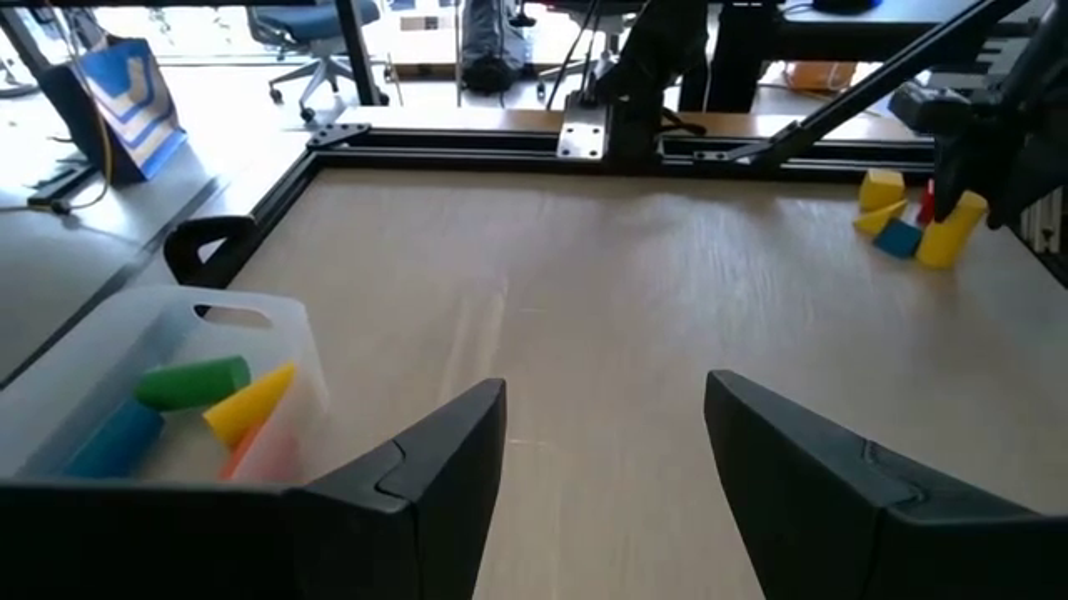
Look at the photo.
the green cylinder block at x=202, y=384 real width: 28 millimeters
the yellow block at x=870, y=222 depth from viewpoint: 501 millimeters
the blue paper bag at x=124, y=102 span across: 465 millimeters
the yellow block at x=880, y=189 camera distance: 516 millimeters
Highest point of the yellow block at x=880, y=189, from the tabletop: 30 millimeters
